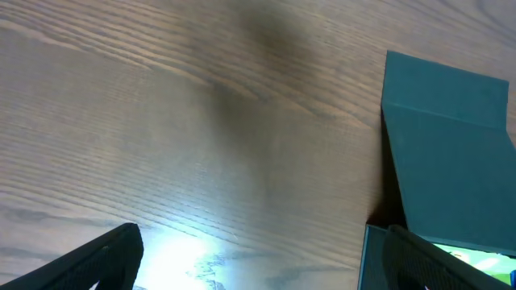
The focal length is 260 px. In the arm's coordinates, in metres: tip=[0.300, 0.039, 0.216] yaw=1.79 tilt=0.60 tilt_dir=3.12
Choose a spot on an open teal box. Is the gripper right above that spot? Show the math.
Open teal box: pixel (451, 161)
Spot straight below the gripper: (228, 197)
Gap right in the image ≈ 0.280 m
Gap up in the image ≈ 0.045 m
Image right, in the arm's axes = (cos(yaw), sin(yaw)) = (cos(1.79), sin(1.79)) = (-0.217, 0.976)
Image up, in the arm's axes = (-sin(yaw), cos(yaw)) = (-0.976, -0.217)
Move = gap right · image right + gap up · image up = 0.280 · (-0.217, 0.976) + 0.045 · (-0.976, -0.217) = (-0.105, 0.264) m
Target = tip + move = (0.300, 0.039) + (-0.105, 0.264) = (0.195, 0.303) m
Length of the move = √((-0.105)² + 0.264²) = 0.284 m
Lined up (within 0.02 m)? 0.284 ≥ 0.02, so no
